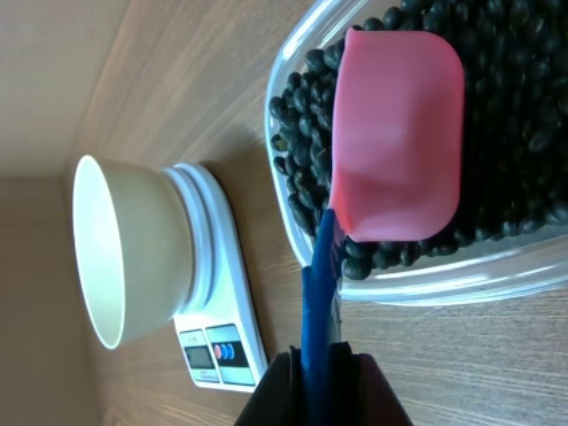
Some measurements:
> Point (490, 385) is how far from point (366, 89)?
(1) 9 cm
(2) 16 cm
(2) 16 cm
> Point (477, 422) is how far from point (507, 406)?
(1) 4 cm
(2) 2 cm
(2) 2 cm
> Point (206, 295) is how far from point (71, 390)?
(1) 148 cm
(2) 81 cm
(2) 81 cm
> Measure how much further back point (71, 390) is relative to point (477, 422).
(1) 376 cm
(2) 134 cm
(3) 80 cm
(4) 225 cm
(3) 80 cm
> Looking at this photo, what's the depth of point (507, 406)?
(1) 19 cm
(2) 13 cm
(1) 19 cm
